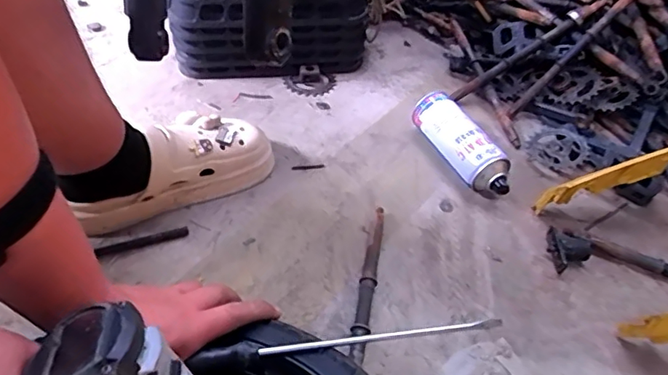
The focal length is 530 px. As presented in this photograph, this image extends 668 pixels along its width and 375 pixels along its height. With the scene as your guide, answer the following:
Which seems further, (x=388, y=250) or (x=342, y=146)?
(x=342, y=146)

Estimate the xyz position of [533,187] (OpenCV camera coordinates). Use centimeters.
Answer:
(29.6, -0.1, 79.3)

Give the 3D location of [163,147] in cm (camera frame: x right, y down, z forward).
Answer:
(-20.9, -4.8, 65.1)

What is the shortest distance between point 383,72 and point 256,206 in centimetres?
39.6

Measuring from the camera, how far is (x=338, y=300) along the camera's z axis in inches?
24.62

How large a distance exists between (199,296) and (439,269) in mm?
332

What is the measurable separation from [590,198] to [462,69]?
33.7 cm

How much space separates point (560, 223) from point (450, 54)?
425mm

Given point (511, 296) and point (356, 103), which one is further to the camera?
point (356, 103)

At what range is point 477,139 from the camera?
0.755 meters

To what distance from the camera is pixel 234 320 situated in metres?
0.435

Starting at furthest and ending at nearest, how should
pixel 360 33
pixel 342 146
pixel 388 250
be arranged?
pixel 360 33 → pixel 342 146 → pixel 388 250

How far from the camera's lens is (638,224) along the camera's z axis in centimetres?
76.4

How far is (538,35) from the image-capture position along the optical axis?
37.53 inches

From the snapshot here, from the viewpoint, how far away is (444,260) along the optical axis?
26.69 inches

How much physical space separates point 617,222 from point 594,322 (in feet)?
0.632

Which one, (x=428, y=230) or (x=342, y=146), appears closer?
(x=428, y=230)

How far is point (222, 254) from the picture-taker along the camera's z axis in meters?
0.657

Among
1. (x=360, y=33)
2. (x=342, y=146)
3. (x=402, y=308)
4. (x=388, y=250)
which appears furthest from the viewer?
(x=360, y=33)

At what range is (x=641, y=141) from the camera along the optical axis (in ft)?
2.935

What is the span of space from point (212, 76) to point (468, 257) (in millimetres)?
527

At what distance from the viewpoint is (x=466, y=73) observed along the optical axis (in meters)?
0.977

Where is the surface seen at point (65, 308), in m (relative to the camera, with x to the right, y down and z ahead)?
(-0.164, 0.074, 0.325)
